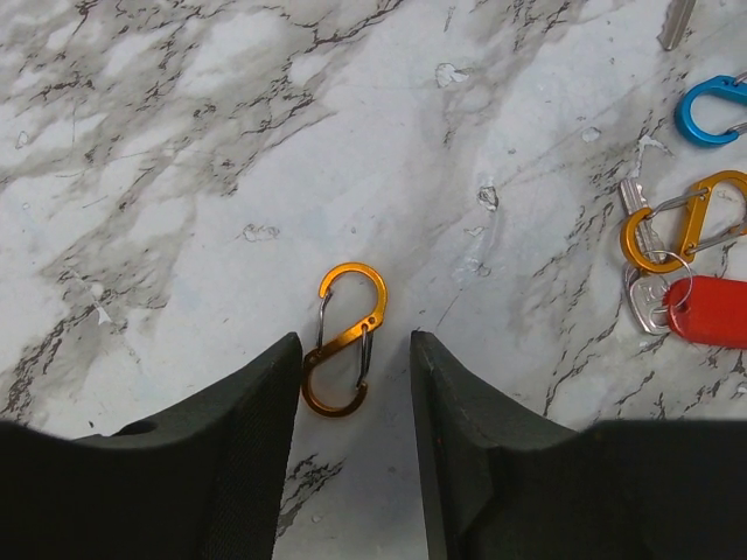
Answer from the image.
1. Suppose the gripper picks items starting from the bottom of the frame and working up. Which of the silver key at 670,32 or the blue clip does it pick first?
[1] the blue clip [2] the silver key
1
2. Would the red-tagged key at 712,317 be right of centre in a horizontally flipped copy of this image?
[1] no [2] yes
1
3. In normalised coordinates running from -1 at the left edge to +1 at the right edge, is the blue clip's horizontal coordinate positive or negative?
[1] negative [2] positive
2
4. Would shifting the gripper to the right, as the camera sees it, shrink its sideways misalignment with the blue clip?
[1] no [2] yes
2
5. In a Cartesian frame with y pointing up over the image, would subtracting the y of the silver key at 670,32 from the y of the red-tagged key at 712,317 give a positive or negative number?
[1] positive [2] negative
2
